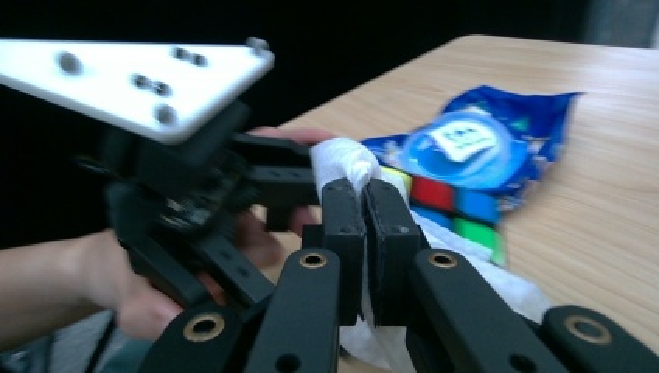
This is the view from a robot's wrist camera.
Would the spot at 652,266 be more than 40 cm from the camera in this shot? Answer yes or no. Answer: No.
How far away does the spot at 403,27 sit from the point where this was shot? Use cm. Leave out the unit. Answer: 107
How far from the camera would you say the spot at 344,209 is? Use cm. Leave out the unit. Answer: 9
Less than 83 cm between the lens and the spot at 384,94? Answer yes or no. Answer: Yes.
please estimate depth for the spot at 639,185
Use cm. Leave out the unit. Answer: 25
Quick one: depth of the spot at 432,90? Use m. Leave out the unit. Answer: 0.45
